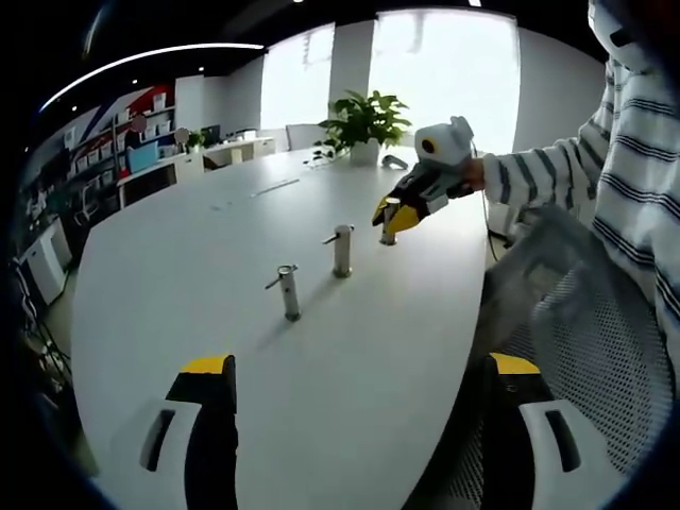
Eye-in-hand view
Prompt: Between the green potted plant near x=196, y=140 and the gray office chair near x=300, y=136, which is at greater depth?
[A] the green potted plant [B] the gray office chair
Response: A

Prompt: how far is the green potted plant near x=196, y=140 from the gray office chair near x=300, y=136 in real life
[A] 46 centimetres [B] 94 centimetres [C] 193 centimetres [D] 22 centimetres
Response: C

